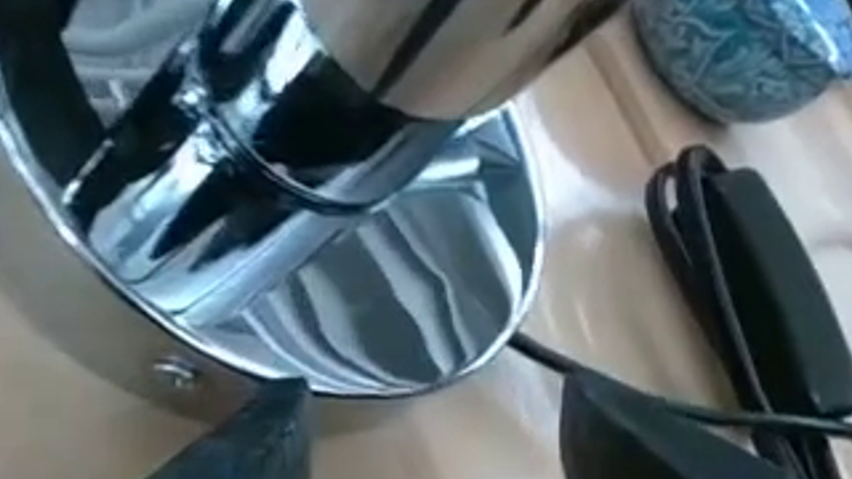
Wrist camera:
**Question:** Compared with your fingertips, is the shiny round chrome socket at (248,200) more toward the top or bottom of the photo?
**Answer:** Top

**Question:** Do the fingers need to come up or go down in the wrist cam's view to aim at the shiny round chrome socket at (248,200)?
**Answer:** Up

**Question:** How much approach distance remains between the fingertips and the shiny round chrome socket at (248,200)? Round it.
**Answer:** 1 cm

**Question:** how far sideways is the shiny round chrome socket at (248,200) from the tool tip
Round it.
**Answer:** Left: 3 cm

